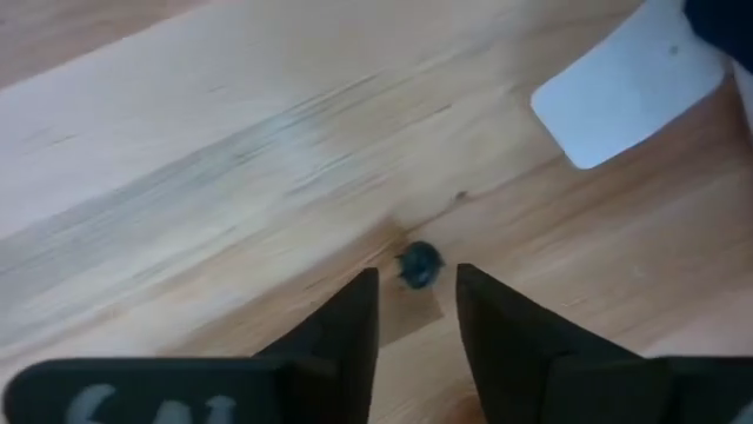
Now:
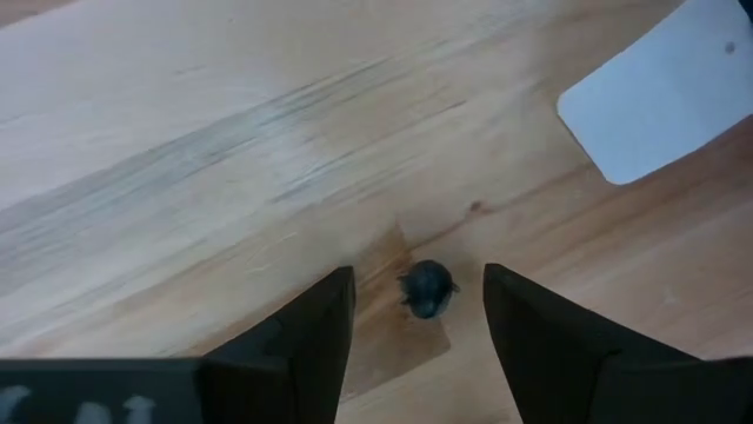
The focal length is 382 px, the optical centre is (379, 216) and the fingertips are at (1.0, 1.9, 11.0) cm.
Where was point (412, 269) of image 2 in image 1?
[407, 249]
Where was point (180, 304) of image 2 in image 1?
[214, 281]
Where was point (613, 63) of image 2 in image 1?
[577, 66]
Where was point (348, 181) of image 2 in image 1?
[351, 177]
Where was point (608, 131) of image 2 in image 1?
[575, 125]
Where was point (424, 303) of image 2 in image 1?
[417, 276]
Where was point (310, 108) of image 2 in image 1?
[318, 116]
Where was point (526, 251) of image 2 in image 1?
[506, 232]
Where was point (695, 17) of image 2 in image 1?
[643, 25]
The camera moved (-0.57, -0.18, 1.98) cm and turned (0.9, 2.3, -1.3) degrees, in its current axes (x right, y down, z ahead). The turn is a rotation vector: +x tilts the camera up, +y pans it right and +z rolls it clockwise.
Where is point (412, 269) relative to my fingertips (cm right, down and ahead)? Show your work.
Match in image 1: (407, 249)
Lens distortion: small
With the camera's turn undone = (407, 249) rotated by (-0.9, -2.3, 1.3) degrees = (391, 255)
Shift in x = 391 − 412 = -21 px
Pixels from centre = 391 − 379 = 12 px
Depth = (focal length × move right − pixels from centre × move ahead) ÷ shift = (382 × (-0.57) − 12 × 1.98) ÷ (-21) = (-217.74 − 23.76) ÷ (-21) = -241.5 ÷ (-21) = 11.5 cm
Right of the camera = (x − centre x) × depth ÷ focal length = (412 − 379) × 11.5 ÷ 382 = 1.0 cm
Down from the camera = (y − centre y) × depth ÷ focal length = (269 − 216) × 11.5 ÷ 382 = 1.6 cm
Offset = (right, down, depth) − fingertips = (1.0, 1.6, 11.5) − (1.0, 1.9, 11.0) = (0.0, -0.3, 0.5) cm
Would the fingertips close on that exact spot? maybe
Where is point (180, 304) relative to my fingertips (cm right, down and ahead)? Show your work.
Match in image 1: (214, 281)
Lens distortion: small
With the camera's turn undone = (214, 281) rotated by (-0.9, -2.3, 1.3) degrees = (193, 284)
Shift in y = 284 − 304 = -20 px
Pixels from centre = 284 − 216 = 68 px
Depth = (focal length × move down − pixels from centre × move ahead) ÷ shift = (382 × (-0.18) − 68 × 1.98) ÷ (-20) = (-68.76 − 134.64) ÷ (-20) = -203.4 ÷ (-20) = 10.2 cm
Right of the camera = (x − centre x) × depth ÷ focal length = (180 − 379) × 10.2 ÷ 382 = -5.3 cm
Down from the camera = (y − centre y) × depth ÷ focal length = (304 − 216) × 10.2 ÷ 382 = 2.3 cm
Offset = (right, down, depth) − fingertips = (-5.3, 2.3, 10.2) − (1.0, 1.9, 11.0) = (-6.3, 0.4, -0.8) cm
Would the fingertips close on that exact spot? no
